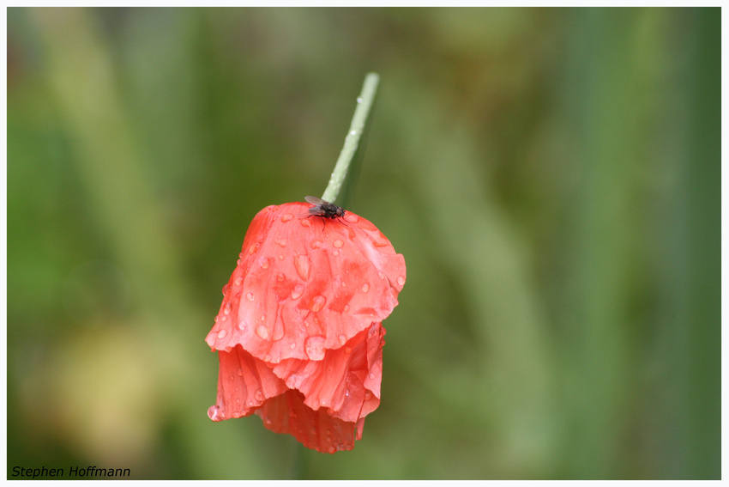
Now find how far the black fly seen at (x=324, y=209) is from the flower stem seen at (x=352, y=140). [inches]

0.5

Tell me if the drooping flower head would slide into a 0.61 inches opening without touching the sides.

Nope

